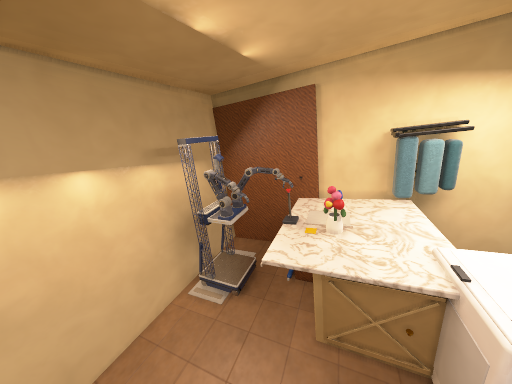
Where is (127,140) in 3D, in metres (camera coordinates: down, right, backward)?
(-0.529, -1.321, -1.879)

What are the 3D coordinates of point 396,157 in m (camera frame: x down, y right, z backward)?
(-0.407, 1.658, -2.158)

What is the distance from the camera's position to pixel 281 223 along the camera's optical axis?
3203 millimetres

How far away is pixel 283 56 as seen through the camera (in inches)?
75.91

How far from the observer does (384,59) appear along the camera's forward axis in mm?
2073

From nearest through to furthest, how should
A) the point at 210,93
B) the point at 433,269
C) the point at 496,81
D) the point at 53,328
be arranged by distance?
the point at 433,269
the point at 53,328
the point at 496,81
the point at 210,93

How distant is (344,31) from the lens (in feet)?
5.204

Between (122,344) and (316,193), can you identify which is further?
(316,193)

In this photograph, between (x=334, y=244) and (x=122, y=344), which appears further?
(x=122, y=344)

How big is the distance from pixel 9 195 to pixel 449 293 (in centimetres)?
280.3

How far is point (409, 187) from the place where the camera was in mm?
2134

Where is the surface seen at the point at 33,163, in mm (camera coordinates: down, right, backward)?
(-204, -1590, -1307)

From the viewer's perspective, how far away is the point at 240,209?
2.280 m

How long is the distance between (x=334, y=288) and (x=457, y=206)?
207.5cm

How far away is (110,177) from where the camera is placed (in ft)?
5.716

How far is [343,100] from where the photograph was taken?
234.7cm

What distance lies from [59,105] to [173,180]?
3.906 ft

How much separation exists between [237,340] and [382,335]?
1.276 meters

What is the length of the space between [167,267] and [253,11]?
104.27 inches

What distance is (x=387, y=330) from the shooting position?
1.372 m

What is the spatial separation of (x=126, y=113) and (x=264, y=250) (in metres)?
2.683

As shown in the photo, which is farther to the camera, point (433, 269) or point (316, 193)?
point (316, 193)

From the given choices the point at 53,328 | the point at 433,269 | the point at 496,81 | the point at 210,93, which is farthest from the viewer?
the point at 210,93
